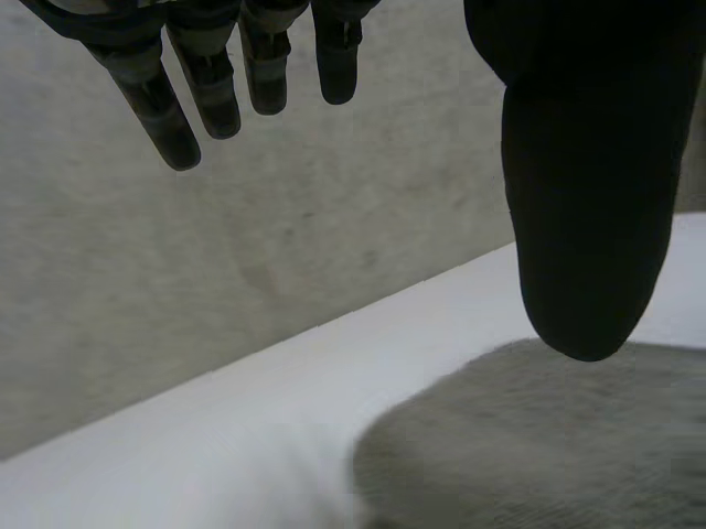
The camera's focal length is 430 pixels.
Of the spot at pixel (160,301) and the spot at pixel (592,390), the more distant from the viewpoint is the spot at pixel (160,301).
Relative to the spot at pixel (310,506), the spot at pixel (244,435) is further back by 11.7 centimetres.
Comparing the spot at pixel (493,87) and the spot at pixel (174,180), the smaller distance from the camera belongs to the spot at pixel (174,180).
From the viewpoint of this photo, the spot at pixel (166,202) is 58.2 centimetres away.
The Euclidean distance from the spot at pixel (493,87) to the spot at pixel (310,506) measures 78.0 centimetres.
Between the spot at pixel (166,202) and the spot at pixel (592,390), the distance is 53.5 centimetres.
